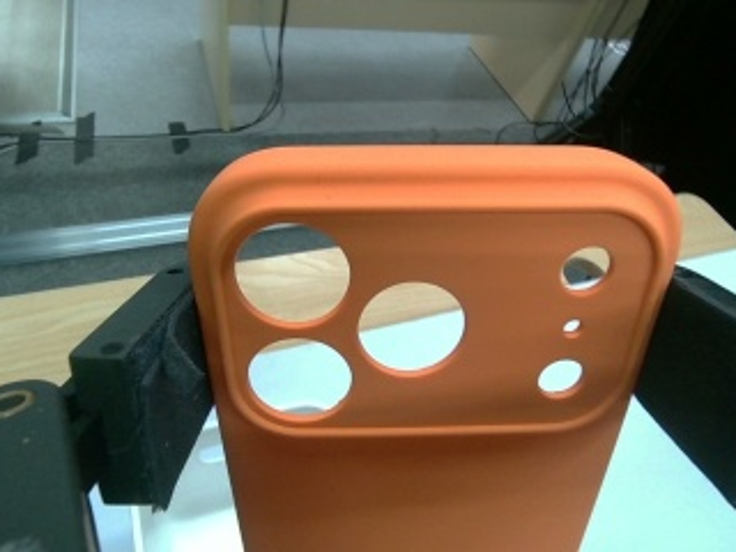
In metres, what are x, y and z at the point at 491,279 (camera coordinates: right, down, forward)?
(0.017, 0.000, 0.068)

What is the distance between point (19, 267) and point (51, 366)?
3.105 feet

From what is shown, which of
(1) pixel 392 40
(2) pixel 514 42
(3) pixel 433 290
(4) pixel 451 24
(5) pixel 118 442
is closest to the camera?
(5) pixel 118 442

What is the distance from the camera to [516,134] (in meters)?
1.825

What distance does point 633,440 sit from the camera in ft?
1.232

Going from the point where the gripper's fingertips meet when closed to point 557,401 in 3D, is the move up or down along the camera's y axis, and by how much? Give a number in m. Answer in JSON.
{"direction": "down", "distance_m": 0.018}

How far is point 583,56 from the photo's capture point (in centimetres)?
190.2

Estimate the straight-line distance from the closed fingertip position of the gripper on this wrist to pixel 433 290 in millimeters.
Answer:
346

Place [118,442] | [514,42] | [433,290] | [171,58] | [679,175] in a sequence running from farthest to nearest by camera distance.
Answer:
[514,42], [171,58], [679,175], [433,290], [118,442]

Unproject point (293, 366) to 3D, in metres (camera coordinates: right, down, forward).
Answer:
(-0.055, 0.066, 0.364)

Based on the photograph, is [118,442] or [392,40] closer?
[118,442]

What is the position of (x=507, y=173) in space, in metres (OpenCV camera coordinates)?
(0.018, -0.013, 0.063)

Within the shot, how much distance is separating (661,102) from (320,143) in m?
0.992

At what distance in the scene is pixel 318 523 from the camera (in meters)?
0.091

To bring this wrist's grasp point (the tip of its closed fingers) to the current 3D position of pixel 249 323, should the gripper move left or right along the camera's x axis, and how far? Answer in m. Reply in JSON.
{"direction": "left", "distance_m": 0.027}

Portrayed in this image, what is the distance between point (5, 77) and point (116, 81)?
0.990 ft

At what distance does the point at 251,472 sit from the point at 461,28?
1684 mm

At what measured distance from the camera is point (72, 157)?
1340 millimetres

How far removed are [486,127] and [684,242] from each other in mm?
1344

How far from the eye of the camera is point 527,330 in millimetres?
72

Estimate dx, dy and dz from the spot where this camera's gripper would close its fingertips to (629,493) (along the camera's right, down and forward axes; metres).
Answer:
(0.173, 0.151, 0.237)

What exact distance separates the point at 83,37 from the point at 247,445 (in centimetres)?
205.3

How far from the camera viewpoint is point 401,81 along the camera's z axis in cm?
191.7

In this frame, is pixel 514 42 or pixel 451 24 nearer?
pixel 451 24

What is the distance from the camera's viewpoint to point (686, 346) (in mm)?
72

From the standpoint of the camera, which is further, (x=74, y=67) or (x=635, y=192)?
(x=74, y=67)

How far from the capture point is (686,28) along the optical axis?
1.230 metres
